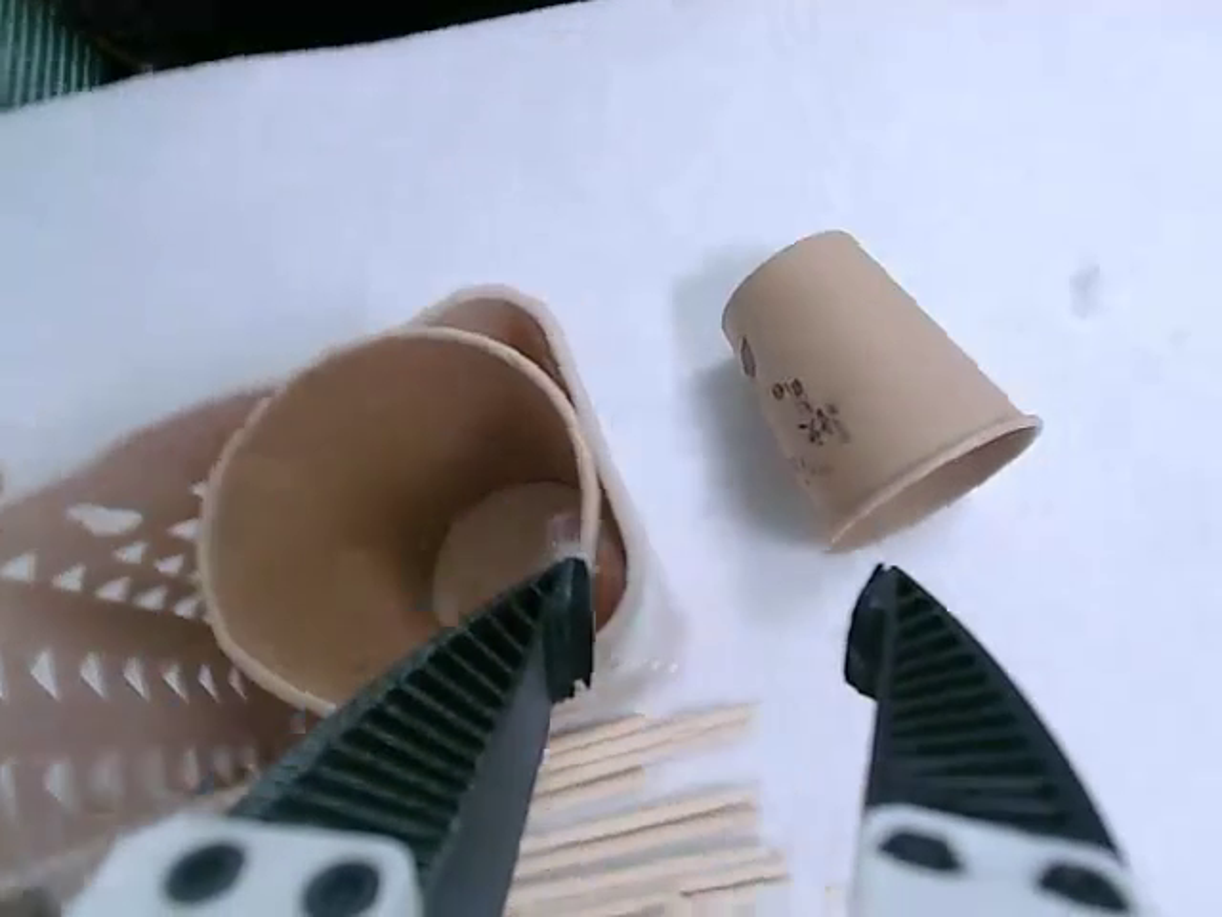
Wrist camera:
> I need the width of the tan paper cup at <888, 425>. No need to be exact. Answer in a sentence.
The tan paper cup at <888, 425> measures 6 cm across.
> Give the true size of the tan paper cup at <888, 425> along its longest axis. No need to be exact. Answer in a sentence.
Based on the photo, the length of the tan paper cup at <888, 425> is estimated at 11 cm.
